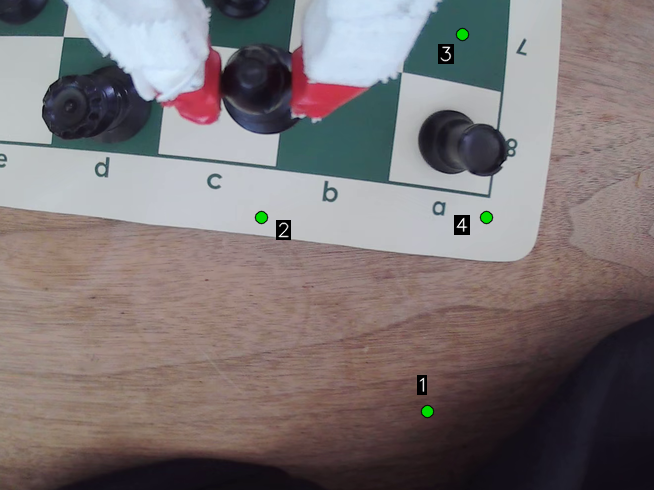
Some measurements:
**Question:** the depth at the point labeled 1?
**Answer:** 0.225 m

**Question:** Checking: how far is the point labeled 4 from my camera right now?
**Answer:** 0.209 m

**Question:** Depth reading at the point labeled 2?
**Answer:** 0.199 m

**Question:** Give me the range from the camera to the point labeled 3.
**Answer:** 0.194 m

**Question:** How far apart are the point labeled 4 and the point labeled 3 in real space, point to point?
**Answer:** 0.064 m

